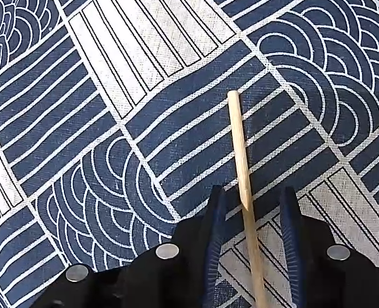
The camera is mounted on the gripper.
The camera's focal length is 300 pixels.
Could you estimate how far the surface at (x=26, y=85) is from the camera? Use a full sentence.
From the lens, the surface at (x=26, y=85) is about 15.5 cm away.
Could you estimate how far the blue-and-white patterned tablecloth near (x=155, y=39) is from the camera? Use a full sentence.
From the lens, the blue-and-white patterned tablecloth near (x=155, y=39) is about 14.0 cm away.
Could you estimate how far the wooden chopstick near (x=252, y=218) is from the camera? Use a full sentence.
From the lens, the wooden chopstick near (x=252, y=218) is about 12.7 cm away.
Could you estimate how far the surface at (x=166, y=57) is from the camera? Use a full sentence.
From the lens, the surface at (x=166, y=57) is about 13.8 cm away.
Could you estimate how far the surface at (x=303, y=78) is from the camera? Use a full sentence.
From the lens, the surface at (x=303, y=78) is about 12.6 cm away.
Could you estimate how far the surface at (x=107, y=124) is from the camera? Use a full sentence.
From the lens, the surface at (x=107, y=124) is about 14.3 cm away.
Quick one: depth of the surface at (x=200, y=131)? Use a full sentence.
The surface at (x=200, y=131) lies at roughly 13.4 cm from the camera.
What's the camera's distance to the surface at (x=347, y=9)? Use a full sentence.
The range from the camera to the surface at (x=347, y=9) is 12.2 cm.
